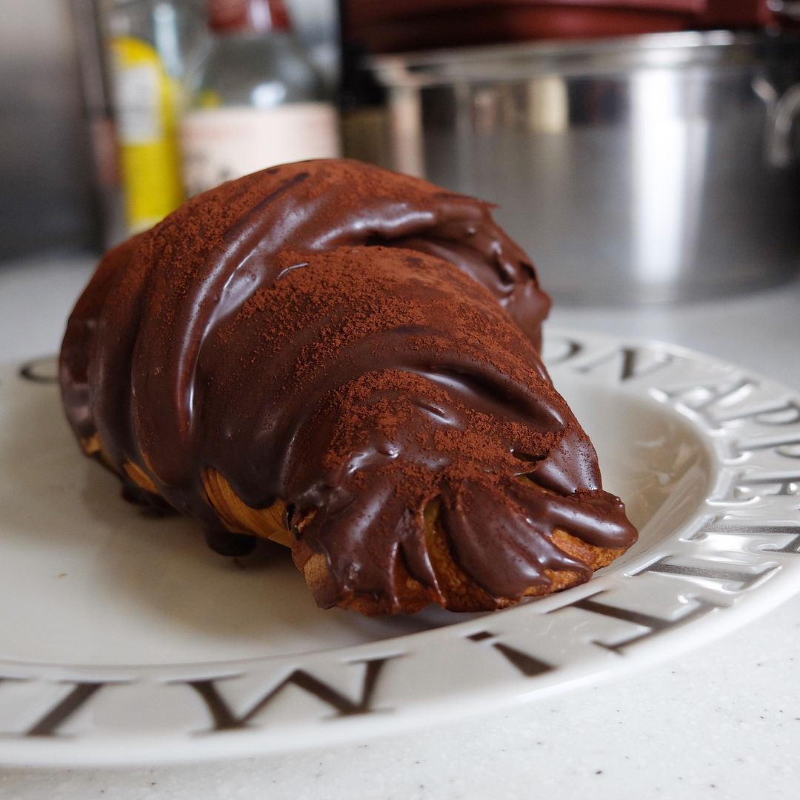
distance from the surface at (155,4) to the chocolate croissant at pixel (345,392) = 39.6 cm
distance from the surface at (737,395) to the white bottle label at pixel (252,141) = 27.2 cm
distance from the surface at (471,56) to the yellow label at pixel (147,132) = 17.5 cm
